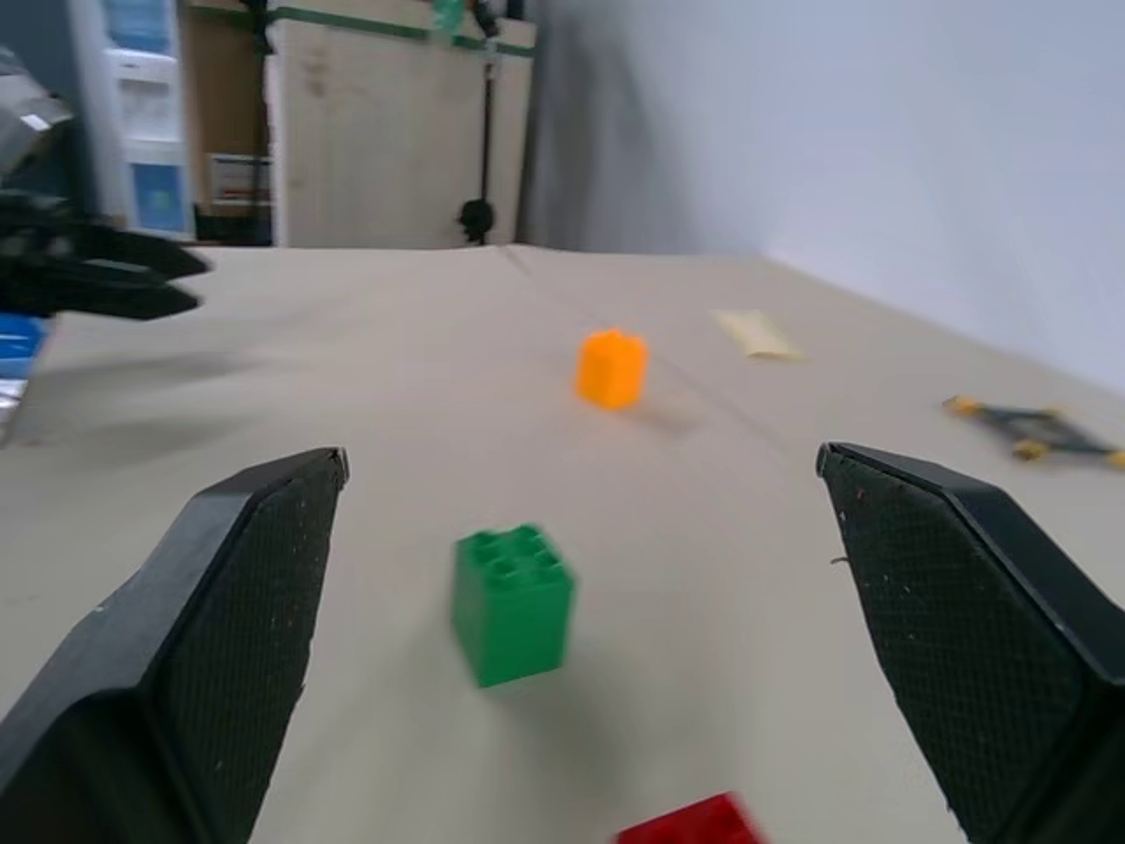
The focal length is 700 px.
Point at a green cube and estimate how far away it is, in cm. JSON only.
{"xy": [514, 603], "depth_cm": 21.7}
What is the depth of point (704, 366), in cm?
53.4
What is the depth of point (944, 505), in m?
0.074
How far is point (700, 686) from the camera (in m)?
0.237
